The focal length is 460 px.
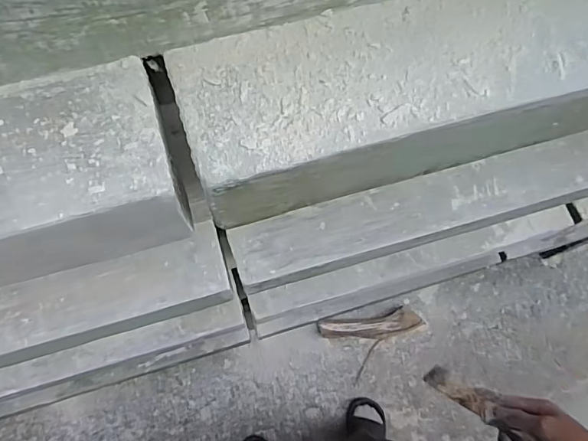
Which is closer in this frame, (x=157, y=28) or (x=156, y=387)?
(x=157, y=28)

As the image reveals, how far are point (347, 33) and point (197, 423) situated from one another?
1.416m

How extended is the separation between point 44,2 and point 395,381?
1481 mm

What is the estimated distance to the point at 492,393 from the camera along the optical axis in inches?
23.95

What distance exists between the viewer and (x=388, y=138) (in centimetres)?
25.0

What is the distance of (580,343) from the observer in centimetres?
152.5

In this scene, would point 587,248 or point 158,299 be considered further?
point 587,248

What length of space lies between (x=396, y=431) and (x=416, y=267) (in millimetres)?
857

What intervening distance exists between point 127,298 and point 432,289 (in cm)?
128.3

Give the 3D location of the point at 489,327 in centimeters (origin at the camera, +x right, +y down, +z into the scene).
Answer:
(64.9, 35.5, 154.1)

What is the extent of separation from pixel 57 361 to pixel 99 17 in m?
0.663

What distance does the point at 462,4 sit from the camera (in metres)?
0.278

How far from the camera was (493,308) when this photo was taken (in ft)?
5.145

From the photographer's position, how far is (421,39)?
26.9cm

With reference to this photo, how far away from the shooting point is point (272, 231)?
520 millimetres

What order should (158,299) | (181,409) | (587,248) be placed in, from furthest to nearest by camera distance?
(587,248)
(181,409)
(158,299)

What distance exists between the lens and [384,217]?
0.534 m

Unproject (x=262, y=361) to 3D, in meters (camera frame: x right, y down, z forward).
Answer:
(-0.102, 0.455, 1.494)

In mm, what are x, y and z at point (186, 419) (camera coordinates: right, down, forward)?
(-332, 616, 1433)

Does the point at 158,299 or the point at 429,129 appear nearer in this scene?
the point at 429,129

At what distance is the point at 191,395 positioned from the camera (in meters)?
1.454

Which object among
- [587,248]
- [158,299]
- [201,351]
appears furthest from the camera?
[587,248]

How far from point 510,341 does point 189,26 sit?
156.9cm
